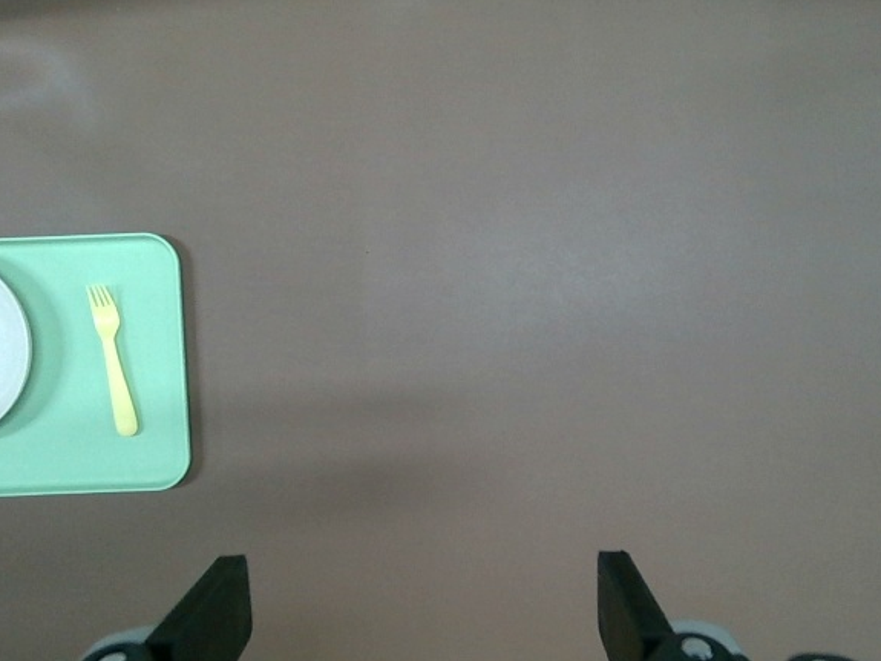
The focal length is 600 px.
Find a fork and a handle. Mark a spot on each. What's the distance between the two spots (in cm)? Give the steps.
Fork: pixel (100, 301), depth ≈ 60.9 cm
Handle: pixel (124, 413), depth ≈ 61.1 cm
Gap in the image plane ≈ 11.9 cm
Depth gap = 61.1 − 60.9 = 0.2 cm
Distance = √(gap in the image plane² + depth gap²) = √(11.9² + 0.2²) = 11.9 cm
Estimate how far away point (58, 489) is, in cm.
61.8
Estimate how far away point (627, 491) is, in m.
0.621
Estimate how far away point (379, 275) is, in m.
0.612
